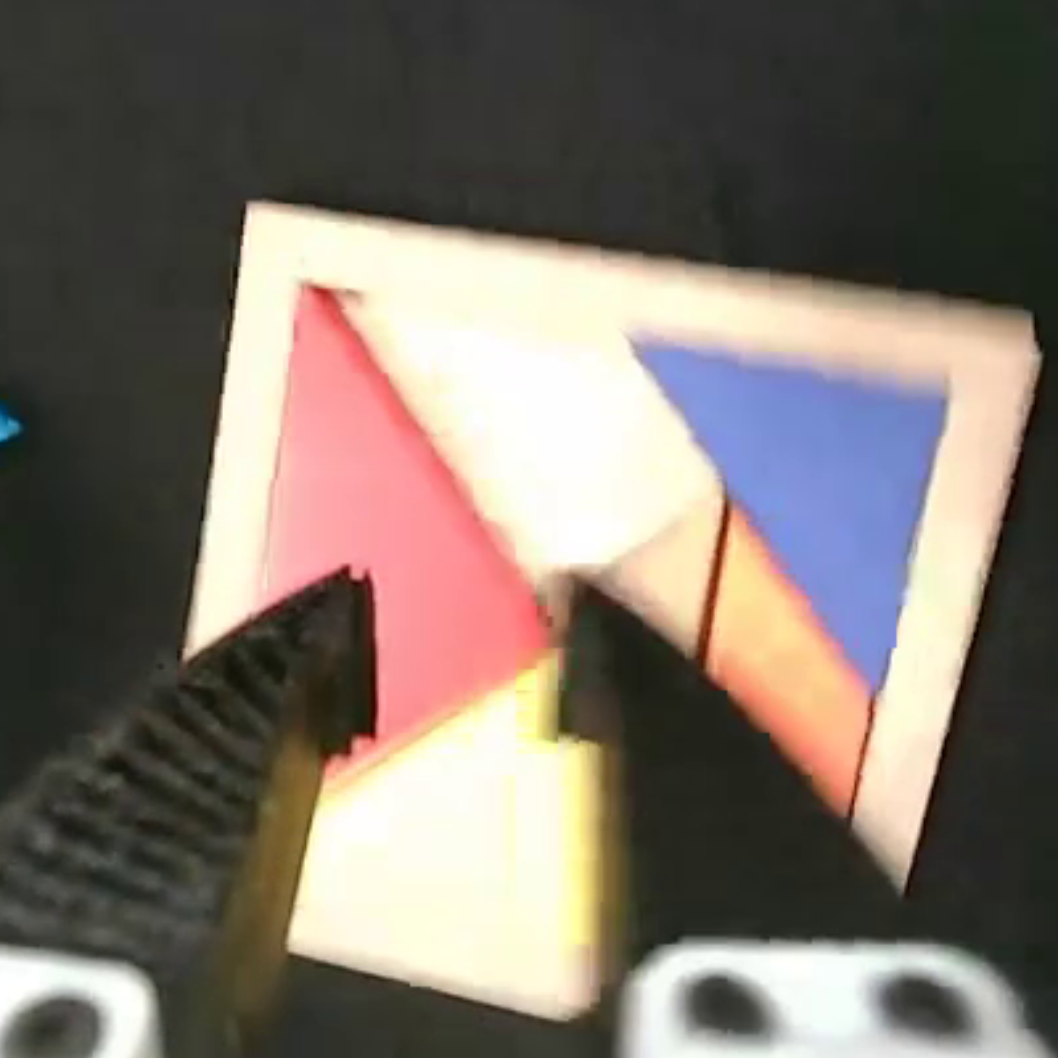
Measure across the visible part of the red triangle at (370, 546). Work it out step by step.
True size ~ 5.7 cm
Opposite edges: (288, 397), (460, 707)
Apparent size = sqrt((460 - 288)**2 + (707 - 397)**2) = 355 px
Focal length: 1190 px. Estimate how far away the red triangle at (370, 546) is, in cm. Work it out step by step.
Distance from the camera = focal length * true size / apparent size = 1190 * 5.7 / 355 = 19.1 cm
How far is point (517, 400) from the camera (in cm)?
18.2
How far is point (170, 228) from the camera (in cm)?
18.5
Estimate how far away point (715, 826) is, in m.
0.092
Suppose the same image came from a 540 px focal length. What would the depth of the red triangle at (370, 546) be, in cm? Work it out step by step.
Distance from the camera = focal length * true size / apparent size = 540 * 5.7 / 355 = 8.7 cm
